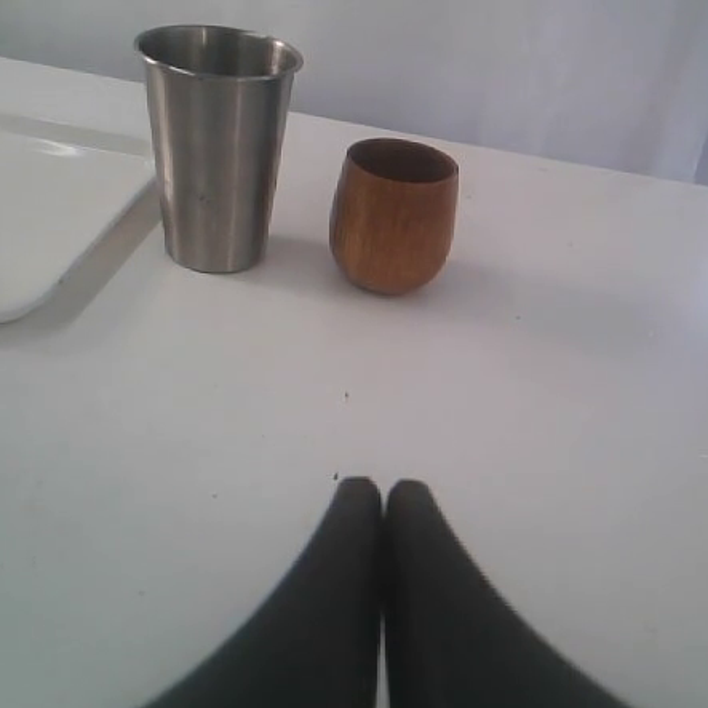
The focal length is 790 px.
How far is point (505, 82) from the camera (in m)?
0.730
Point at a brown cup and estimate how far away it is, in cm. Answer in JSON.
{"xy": [393, 214], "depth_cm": 44.9}
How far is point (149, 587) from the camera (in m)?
0.298
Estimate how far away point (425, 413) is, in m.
0.405
